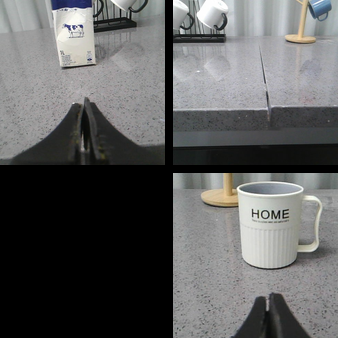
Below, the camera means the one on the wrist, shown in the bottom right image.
The cup at 270,225: how wide? Round it.
Something like 0.10 m.
Estimate the distance between the camera and the cup at 270,225. Round it.
Estimated at 0.31 m.
